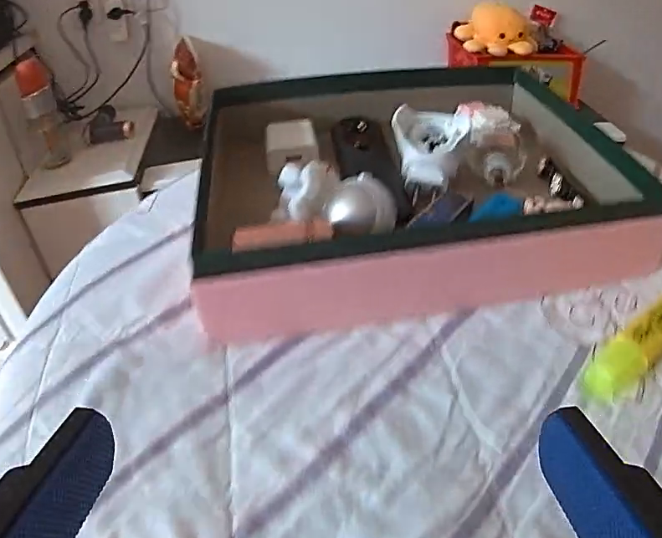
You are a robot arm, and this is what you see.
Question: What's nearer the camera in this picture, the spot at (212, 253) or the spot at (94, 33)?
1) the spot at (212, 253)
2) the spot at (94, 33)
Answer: 1) the spot at (212, 253)

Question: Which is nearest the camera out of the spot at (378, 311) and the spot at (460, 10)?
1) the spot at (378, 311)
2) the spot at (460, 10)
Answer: 1) the spot at (378, 311)

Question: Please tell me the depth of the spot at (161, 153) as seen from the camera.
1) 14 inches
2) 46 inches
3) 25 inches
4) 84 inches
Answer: 2) 46 inches

